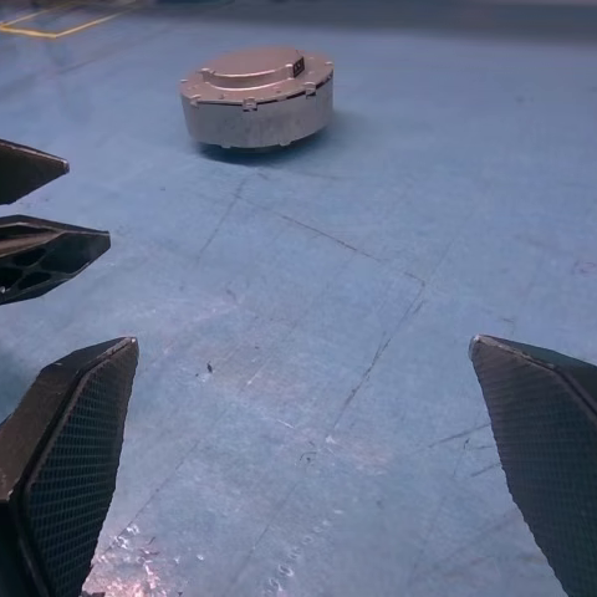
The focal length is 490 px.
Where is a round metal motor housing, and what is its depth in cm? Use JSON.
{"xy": [256, 98], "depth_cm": 27.0}
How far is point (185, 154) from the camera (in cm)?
30.2
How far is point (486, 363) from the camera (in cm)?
9.6
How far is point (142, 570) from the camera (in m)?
0.127
